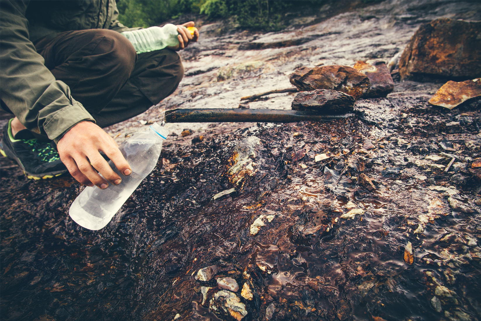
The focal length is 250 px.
The straight-line distance between the brown rock at 331,79 and the rusty metal pipe at 244,115 is 322 mm.
Measured from the camera, the spot at 434,55 is 839 mm away.
The camera depth at the rusty metal pipe at 244,115 is 612 mm.
